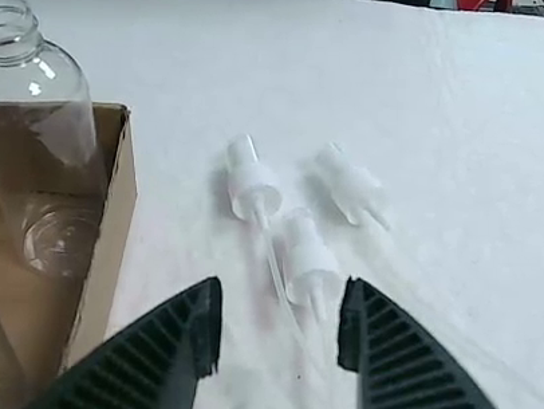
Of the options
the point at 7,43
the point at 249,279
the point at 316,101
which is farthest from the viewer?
the point at 316,101

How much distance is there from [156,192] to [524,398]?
0.184 metres

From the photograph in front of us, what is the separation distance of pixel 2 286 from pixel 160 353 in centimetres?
17.2

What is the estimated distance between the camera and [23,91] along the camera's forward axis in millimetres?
190

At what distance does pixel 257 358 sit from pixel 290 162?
12.1 cm

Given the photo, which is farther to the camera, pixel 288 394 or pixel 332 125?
pixel 332 125

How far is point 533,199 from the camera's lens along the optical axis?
0.316m

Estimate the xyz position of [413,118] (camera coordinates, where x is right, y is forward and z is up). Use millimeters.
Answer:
(82, 360, 50)

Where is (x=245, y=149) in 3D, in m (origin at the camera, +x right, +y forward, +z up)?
(-0.013, 0.302, 0.027)

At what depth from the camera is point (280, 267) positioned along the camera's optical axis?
269mm

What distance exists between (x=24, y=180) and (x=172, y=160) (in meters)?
0.111

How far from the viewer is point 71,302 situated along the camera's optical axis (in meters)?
0.248

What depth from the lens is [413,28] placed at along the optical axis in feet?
1.418

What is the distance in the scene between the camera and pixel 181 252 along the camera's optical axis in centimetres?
27.3

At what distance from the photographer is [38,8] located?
0.428 m

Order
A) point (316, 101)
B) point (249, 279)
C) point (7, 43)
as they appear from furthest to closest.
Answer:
point (316, 101) → point (249, 279) → point (7, 43)

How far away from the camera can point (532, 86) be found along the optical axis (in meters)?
0.391

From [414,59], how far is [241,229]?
194 mm

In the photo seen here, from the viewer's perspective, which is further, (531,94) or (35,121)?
(531,94)

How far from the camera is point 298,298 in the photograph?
0.251m

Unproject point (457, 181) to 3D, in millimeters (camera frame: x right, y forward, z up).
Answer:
(96, 322, 12)

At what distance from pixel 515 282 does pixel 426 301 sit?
43 mm
